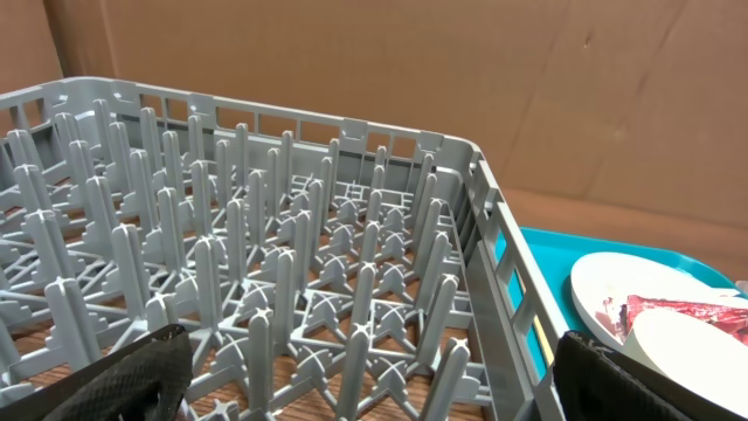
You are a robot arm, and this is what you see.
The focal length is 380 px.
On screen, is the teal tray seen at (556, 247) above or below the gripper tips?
above
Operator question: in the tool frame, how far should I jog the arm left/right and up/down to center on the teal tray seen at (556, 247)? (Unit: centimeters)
right: 22.3, then down: 17.1
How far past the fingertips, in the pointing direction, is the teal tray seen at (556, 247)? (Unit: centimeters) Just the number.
32.7
